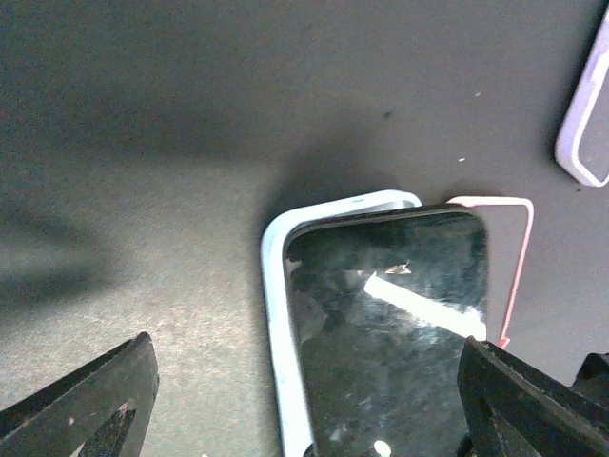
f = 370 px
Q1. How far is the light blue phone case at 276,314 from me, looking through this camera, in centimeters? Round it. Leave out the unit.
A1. 14

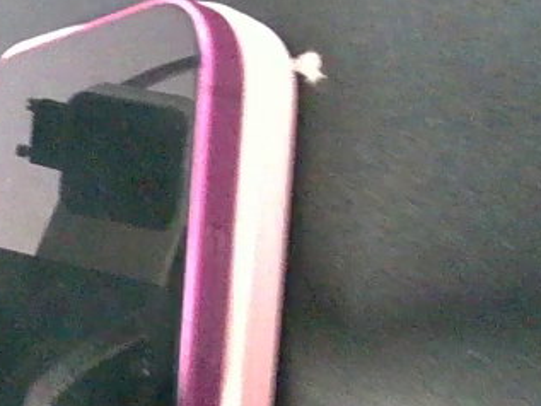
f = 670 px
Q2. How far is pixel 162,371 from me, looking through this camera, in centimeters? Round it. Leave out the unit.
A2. 10

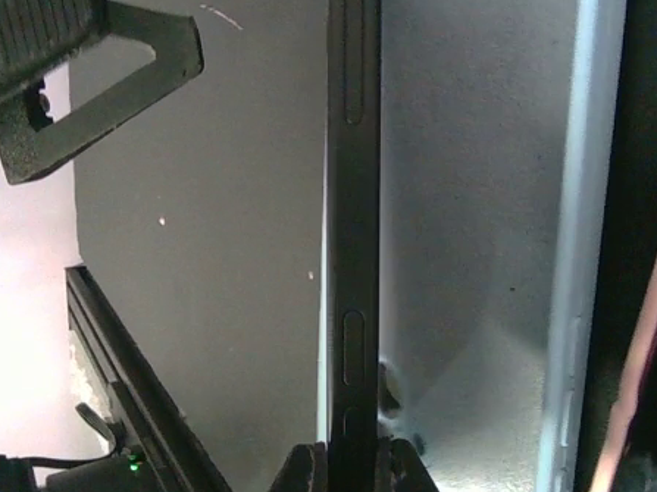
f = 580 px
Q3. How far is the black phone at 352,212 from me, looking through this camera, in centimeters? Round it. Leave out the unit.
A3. 8

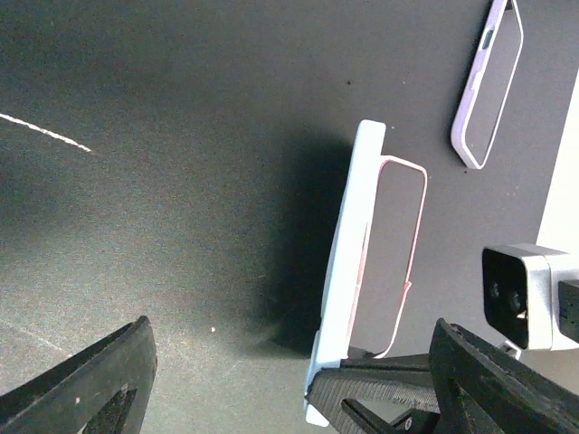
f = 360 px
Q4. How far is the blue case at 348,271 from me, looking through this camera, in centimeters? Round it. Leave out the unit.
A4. 16

